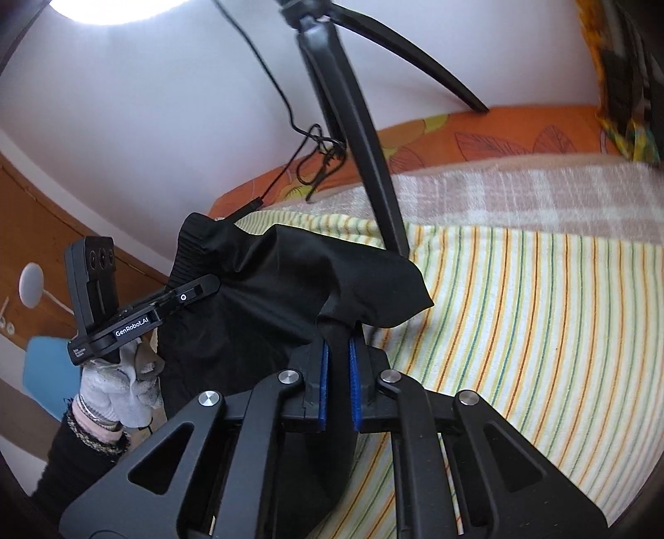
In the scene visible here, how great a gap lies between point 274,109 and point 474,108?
0.775 ft

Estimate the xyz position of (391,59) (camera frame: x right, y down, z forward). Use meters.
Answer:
(0.056, -0.193, 0.182)

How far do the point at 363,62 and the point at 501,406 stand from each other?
0.292m

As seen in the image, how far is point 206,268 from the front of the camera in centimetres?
21.6

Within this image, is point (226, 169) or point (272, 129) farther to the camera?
point (226, 169)

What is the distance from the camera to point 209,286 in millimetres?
217

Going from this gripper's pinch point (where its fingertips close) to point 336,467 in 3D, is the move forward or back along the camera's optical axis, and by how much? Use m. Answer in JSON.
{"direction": "back", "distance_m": 0.030}

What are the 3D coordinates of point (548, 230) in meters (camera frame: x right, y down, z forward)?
(0.130, -0.019, 0.113)

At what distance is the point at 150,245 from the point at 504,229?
1648 mm

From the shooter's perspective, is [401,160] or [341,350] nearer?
[341,350]

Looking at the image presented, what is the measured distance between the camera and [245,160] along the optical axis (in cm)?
39.2

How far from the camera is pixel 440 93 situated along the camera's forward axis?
20.0 cm

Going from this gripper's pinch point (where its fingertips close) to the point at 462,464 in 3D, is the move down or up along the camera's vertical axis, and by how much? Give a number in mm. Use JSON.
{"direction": "down", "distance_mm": 19}

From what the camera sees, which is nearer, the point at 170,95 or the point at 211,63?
the point at 211,63

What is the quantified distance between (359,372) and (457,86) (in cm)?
23.4

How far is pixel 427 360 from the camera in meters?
0.127

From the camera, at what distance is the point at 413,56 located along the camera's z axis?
14.2 cm

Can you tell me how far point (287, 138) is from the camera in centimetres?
32.4

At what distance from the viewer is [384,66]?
0.629ft

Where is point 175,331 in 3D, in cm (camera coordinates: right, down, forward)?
(-15.4, 6.7, 21.2)

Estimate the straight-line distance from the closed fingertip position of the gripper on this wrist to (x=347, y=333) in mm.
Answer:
17

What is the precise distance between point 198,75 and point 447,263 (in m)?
0.367

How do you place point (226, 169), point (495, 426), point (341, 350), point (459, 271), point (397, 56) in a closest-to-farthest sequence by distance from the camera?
point (495, 426)
point (341, 350)
point (459, 271)
point (397, 56)
point (226, 169)

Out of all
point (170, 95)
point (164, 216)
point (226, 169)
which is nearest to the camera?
point (170, 95)

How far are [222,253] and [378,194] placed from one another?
0.452 ft

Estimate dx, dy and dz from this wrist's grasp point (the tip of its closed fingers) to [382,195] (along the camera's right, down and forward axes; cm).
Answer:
(2.8, -7.6, 1.5)

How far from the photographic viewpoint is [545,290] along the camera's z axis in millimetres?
103
